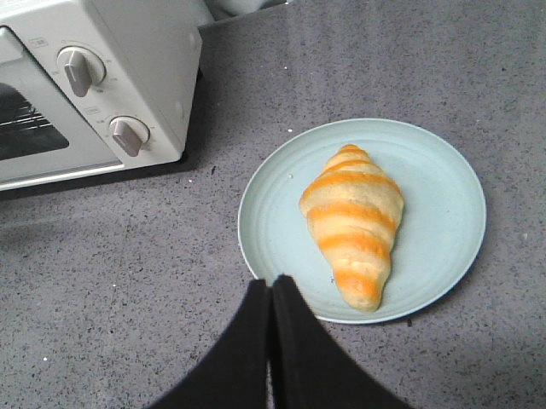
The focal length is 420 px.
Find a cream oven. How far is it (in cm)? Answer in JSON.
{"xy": [97, 72], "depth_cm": 33.6}
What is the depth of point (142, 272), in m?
0.392
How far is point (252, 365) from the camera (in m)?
0.072
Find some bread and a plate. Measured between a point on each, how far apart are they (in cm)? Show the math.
Bread: pixel (351, 206), depth ≈ 32.1 cm
Plate: pixel (442, 226), depth ≈ 33.9 cm
Gap in the image plane ≈ 7.8 cm
Depth gap = 33.9 - 32.1 = 1.8 cm
Distance = sqrt(gap in the image plane^2 + depth gap^2) = sqrt(7.8^2 + 1.8^2) = 8.0 cm
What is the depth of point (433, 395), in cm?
27.6
